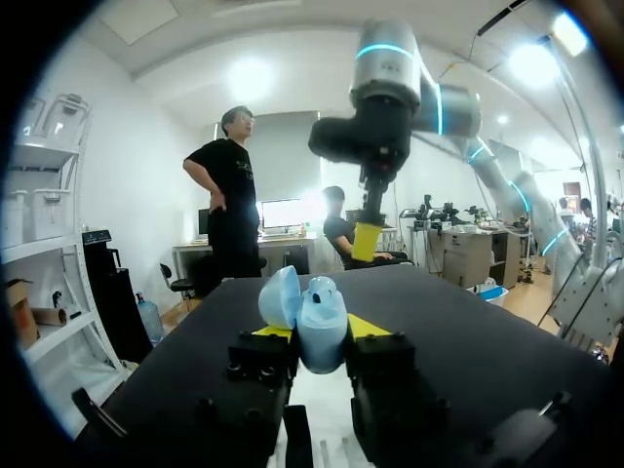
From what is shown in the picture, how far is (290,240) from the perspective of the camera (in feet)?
6.59

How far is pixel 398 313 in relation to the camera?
1.209 ft

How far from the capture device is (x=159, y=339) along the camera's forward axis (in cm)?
110.4

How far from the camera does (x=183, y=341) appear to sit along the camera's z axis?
275mm

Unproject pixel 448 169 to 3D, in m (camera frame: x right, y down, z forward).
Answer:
(2.071, -1.125, 2.722)

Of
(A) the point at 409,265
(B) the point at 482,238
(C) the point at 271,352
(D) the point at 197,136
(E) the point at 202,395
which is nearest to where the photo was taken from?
(C) the point at 271,352

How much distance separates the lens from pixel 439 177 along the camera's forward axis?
2.75 meters

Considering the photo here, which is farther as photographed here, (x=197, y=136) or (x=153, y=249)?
(x=197, y=136)

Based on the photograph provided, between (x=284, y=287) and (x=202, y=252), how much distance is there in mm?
2671

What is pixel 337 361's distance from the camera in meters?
0.09

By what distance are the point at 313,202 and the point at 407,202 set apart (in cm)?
138.2

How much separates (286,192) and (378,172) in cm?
262.2

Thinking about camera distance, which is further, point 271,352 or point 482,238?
point 482,238

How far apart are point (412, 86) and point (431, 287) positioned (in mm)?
465

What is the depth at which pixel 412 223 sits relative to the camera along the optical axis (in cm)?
250.3

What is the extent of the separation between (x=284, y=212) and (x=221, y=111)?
5.657 feet

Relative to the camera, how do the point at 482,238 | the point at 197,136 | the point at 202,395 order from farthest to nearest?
the point at 197,136, the point at 482,238, the point at 202,395

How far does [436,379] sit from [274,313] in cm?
22.7

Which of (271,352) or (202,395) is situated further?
(202,395)

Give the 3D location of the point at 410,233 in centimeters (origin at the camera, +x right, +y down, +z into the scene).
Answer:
(115.8, -6.5, 247.4)

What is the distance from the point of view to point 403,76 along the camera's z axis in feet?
0.55

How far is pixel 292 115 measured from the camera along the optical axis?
2587 millimetres

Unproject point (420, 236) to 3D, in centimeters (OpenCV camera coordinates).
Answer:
(118.8, -2.5, 225.1)
